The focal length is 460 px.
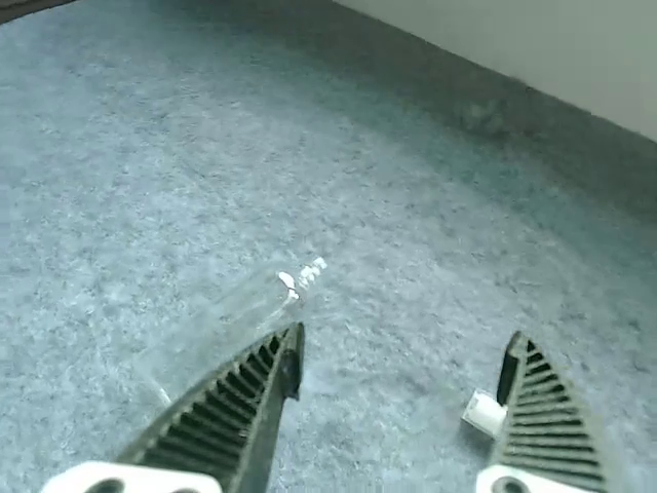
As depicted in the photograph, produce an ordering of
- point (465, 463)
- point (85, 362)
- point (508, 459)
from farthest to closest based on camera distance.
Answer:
point (85, 362) → point (465, 463) → point (508, 459)

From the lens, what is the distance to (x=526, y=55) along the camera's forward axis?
0.435 m

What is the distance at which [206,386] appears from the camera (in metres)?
0.095

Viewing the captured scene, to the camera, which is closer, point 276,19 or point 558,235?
point 558,235

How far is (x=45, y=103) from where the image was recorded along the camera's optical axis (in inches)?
16.08

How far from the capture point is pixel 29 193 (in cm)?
33.8

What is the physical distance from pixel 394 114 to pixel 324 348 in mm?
237

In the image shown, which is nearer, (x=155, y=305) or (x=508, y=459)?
(x=508, y=459)

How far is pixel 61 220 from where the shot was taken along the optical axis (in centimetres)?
32.2

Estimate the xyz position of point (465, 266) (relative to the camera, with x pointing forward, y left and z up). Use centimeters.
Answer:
(30.4, -8.2, -1.3)

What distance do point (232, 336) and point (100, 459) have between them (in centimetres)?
8.5

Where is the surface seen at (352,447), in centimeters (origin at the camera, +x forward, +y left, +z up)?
(22.9, -0.6, -9.9)

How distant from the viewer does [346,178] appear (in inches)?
14.04

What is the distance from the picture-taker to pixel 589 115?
0.416m

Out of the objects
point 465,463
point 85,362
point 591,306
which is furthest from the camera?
point 591,306

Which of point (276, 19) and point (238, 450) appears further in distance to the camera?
point (276, 19)

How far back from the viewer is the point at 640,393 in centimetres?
25.2

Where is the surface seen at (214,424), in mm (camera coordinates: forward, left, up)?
(88, 24, -34)

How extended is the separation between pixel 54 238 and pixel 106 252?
0.129ft

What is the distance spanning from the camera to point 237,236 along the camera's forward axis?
31.5 centimetres

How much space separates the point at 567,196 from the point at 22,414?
372mm

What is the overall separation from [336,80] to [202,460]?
41.4 centimetres

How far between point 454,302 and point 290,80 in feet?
0.906
